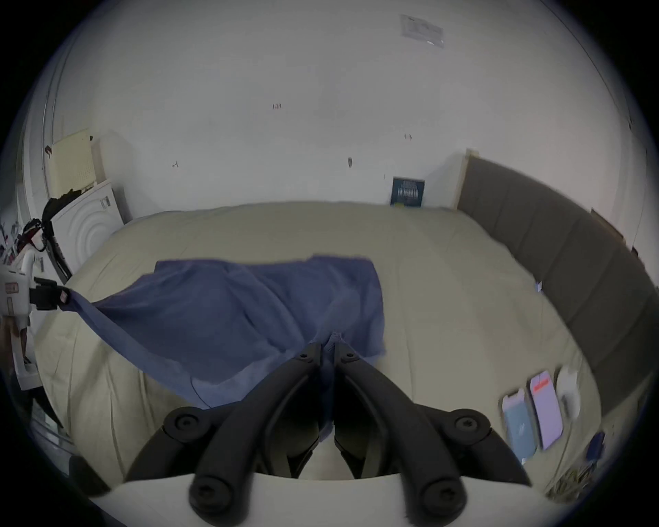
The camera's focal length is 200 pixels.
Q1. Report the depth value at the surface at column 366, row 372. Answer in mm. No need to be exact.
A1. 76mm

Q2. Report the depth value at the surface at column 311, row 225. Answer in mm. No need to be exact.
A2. 652mm

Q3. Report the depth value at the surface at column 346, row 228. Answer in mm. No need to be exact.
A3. 631mm

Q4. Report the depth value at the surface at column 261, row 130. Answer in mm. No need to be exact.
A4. 747mm

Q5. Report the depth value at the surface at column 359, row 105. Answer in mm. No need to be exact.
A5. 681mm

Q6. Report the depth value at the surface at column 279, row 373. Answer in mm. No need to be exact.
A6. 76mm

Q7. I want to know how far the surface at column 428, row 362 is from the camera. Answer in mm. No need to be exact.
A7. 263mm

